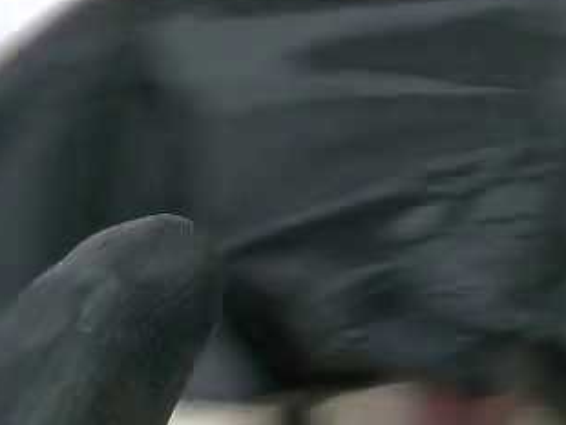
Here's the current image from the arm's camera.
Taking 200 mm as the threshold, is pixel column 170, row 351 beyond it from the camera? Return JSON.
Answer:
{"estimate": false}
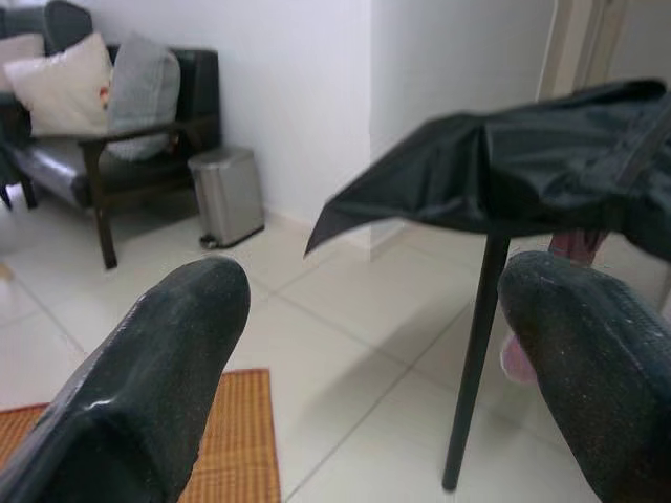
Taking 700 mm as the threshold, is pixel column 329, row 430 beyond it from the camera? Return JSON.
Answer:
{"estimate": true}
